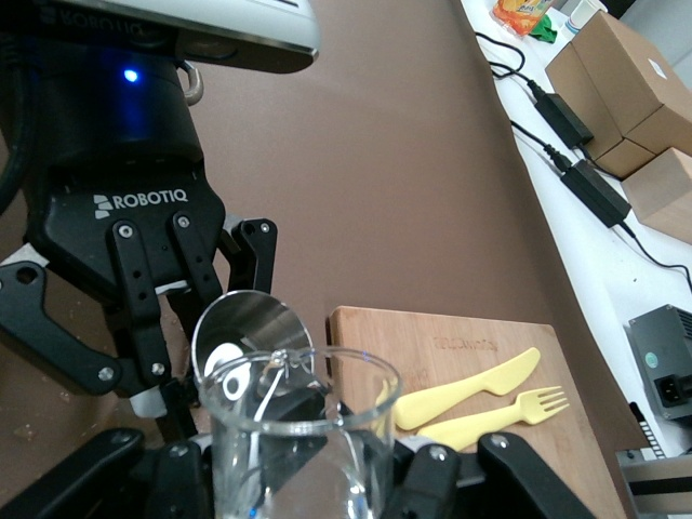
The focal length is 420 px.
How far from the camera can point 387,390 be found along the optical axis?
0.131 m

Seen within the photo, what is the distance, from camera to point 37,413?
221 mm

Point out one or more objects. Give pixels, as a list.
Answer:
- glass (297, 434)

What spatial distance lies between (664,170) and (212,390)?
0.806 metres

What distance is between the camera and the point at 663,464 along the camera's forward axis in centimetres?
34.5

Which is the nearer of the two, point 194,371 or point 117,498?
point 117,498

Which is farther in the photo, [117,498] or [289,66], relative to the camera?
[289,66]

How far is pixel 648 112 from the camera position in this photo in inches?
25.27

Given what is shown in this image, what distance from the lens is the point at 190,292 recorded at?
161 mm

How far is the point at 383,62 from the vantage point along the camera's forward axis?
0.577 metres

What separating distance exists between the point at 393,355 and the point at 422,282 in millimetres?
100

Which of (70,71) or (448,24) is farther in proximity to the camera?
(448,24)

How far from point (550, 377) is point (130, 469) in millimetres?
370

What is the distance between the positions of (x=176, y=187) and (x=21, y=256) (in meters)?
0.057

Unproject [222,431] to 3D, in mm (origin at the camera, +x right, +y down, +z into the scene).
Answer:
(-32, 42, 104)

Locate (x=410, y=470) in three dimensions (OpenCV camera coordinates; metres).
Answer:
(0.015, 0.051, 0.101)

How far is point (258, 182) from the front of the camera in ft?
1.213

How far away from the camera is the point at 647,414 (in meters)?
0.438
